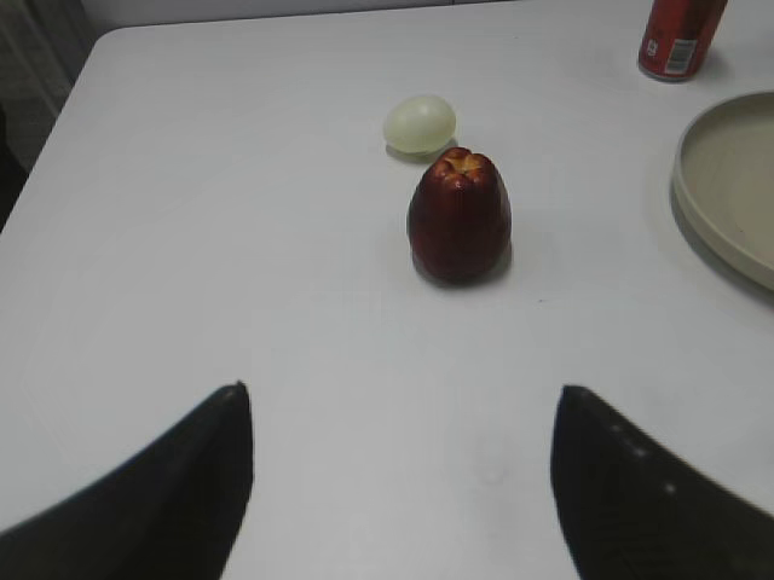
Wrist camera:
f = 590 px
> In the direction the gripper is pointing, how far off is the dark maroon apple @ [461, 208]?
261 millimetres or so.
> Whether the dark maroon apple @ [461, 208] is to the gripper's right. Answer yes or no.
Yes
